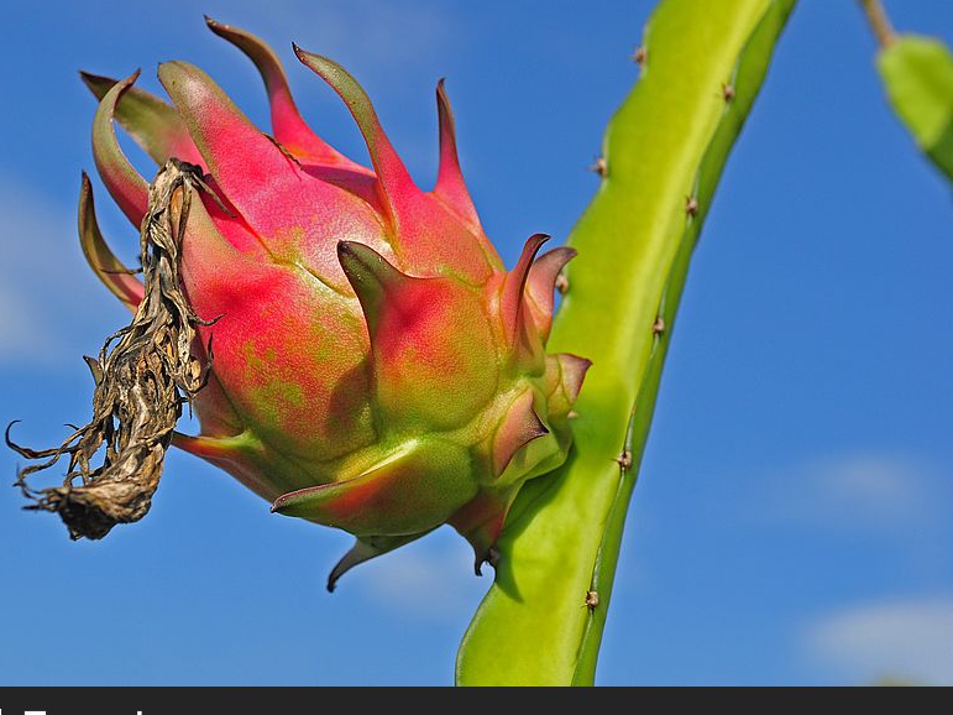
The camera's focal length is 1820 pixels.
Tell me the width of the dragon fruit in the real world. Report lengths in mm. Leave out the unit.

86

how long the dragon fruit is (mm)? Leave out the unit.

130

